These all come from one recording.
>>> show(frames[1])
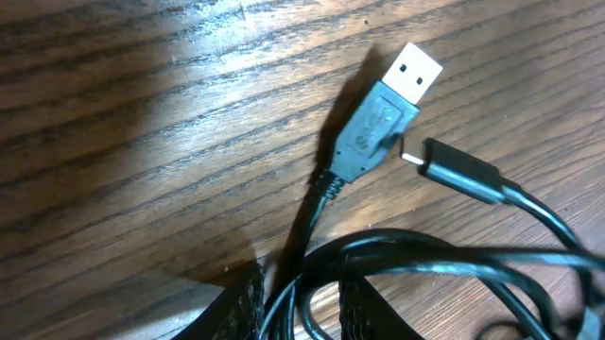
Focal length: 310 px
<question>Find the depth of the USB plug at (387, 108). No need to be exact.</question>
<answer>3 in</answer>
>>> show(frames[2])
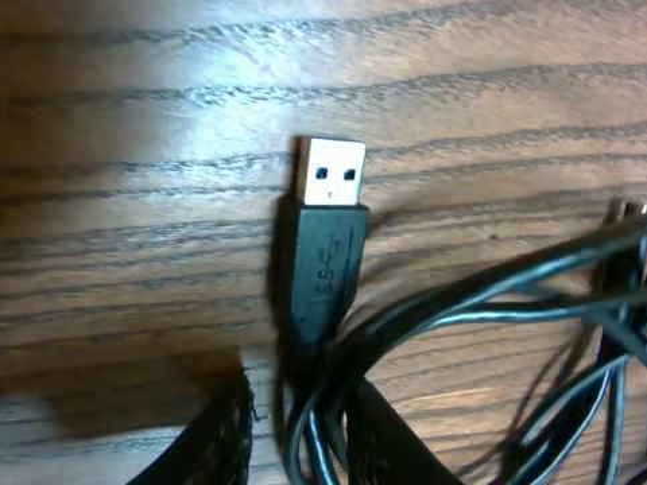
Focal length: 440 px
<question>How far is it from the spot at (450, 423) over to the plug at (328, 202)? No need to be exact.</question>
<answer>3 in</answer>
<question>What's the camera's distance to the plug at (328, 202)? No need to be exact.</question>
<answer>3 in</answer>
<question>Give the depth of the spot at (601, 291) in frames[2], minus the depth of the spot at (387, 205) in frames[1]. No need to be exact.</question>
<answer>1 in</answer>
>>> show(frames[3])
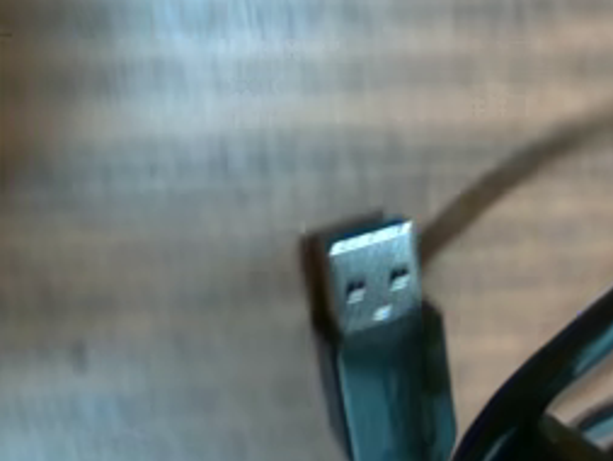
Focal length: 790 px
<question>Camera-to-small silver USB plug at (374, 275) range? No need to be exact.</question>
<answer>4 in</answer>
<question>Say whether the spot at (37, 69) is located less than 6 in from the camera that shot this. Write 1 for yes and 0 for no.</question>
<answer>1</answer>
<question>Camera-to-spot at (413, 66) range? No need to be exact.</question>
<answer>4 in</answer>
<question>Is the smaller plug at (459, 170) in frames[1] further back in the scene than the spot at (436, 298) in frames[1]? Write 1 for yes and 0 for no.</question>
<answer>0</answer>
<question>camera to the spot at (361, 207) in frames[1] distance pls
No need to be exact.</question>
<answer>4 in</answer>
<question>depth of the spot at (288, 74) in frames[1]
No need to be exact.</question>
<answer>3 in</answer>
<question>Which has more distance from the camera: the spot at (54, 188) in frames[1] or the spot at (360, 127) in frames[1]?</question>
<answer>the spot at (360, 127) in frames[1]</answer>
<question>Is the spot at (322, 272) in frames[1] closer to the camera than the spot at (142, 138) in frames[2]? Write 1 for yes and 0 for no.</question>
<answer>0</answer>
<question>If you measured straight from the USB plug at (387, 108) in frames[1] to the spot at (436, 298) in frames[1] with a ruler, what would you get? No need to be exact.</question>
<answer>5 in</answer>
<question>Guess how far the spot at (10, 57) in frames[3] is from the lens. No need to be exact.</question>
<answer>4 in</answer>
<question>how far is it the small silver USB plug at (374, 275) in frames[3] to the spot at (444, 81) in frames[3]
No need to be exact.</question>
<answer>1 in</answer>
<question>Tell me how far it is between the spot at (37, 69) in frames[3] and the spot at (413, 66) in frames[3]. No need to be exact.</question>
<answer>2 in</answer>
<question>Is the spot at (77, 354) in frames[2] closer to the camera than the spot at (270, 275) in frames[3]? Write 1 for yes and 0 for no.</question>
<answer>1</answer>
